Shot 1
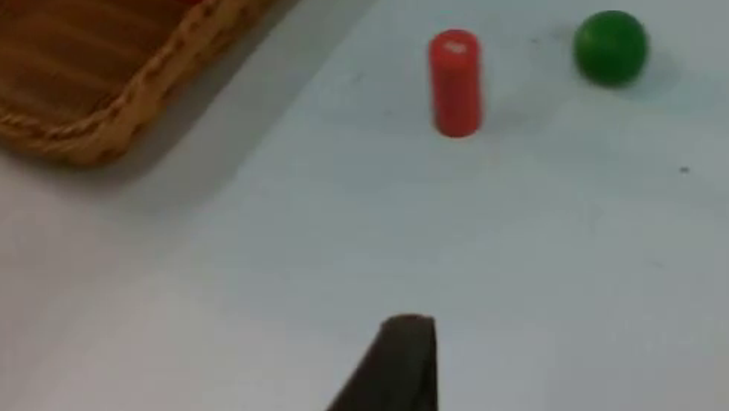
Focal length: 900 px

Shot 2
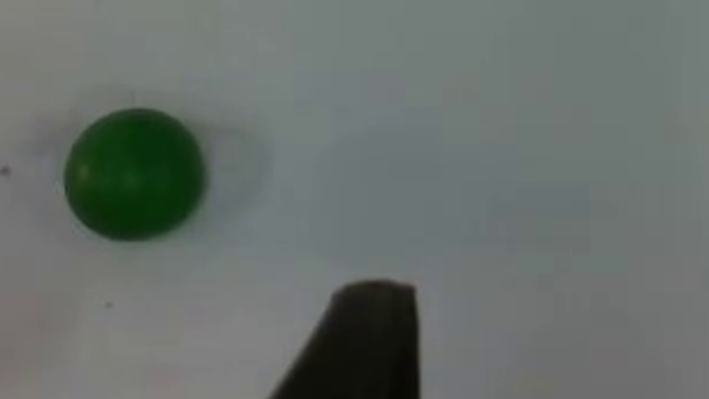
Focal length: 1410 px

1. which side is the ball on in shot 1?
right
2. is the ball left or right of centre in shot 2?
left
